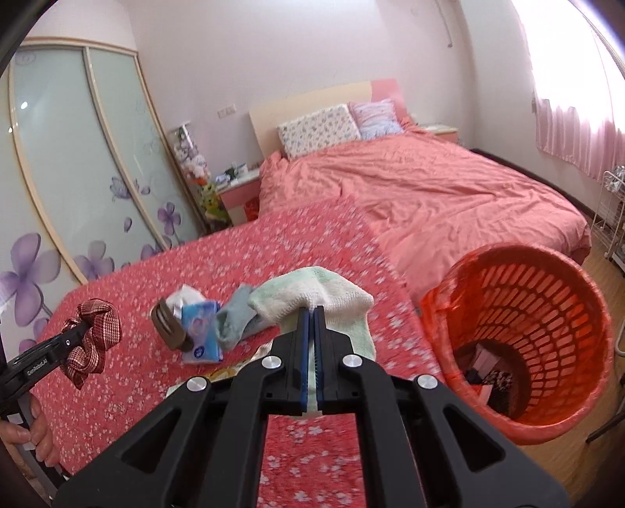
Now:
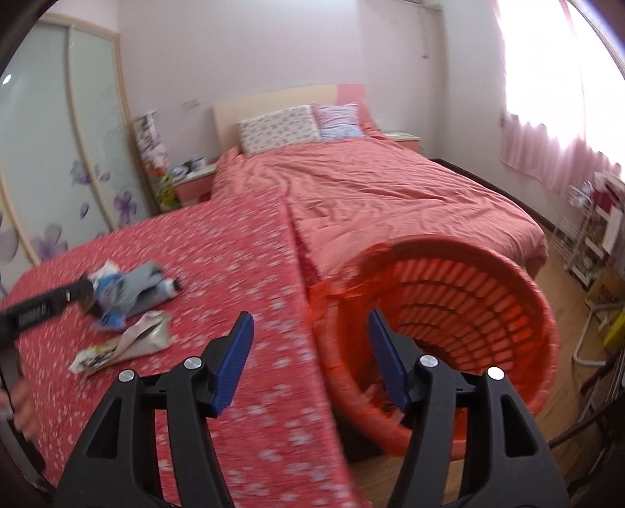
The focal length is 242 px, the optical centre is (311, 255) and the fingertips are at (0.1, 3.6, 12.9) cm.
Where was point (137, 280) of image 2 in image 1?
[242, 311]
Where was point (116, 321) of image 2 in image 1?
[216, 353]
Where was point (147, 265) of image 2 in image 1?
[242, 290]
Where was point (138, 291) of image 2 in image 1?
[245, 323]
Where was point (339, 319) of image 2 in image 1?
[448, 330]
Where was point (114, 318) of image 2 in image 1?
[211, 350]
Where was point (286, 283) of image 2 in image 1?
[398, 300]
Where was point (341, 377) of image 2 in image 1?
[462, 384]
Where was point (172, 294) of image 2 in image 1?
[276, 320]
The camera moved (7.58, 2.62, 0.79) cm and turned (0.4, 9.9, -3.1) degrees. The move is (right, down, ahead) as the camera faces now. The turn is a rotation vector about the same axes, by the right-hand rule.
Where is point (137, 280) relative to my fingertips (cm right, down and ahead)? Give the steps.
Same point in image 1: (242, 311)
Lens distortion: too large to triangulate
Depth by eye ≈ 21.4 cm
Right of the camera ≈ -19.1 cm
Down from the camera ≈ 2.8 cm
From the fingertips = (right, down, depth) − fingertips = (-19.1, 2.8, 21.4) − (0.1, 3.6, 12.9) = (-19.2, -0.8, 8.5) cm
Would the fingertips close on that exact spot? no
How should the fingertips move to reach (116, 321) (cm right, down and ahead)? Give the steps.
Same point in image 1: (216, 353)
Lens distortion: too large to triangulate
Depth by eye ≈ 20.5 cm
Right of the camera ≈ -22.6 cm
Down from the camera ≈ 7.7 cm
From the fingertips = (right, down, depth) − fingertips = (-22.6, 7.7, 20.5) − (0.1, 3.6, 12.9) = (-22.7, 4.1, 7.6) cm
Would the fingertips close on that exact spot? no
